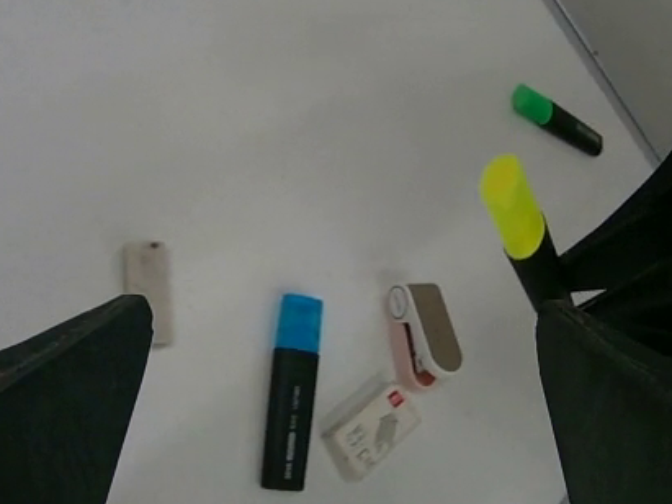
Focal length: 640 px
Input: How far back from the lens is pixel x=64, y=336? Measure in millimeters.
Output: 116 millimeters
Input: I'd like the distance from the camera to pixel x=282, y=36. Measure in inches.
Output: 17.2 inches
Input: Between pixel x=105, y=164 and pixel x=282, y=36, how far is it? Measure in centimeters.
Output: 16.0 centimeters
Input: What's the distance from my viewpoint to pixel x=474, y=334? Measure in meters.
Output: 0.442 meters
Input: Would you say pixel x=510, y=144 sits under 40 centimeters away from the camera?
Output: no
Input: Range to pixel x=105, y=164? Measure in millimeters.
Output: 347 millimeters
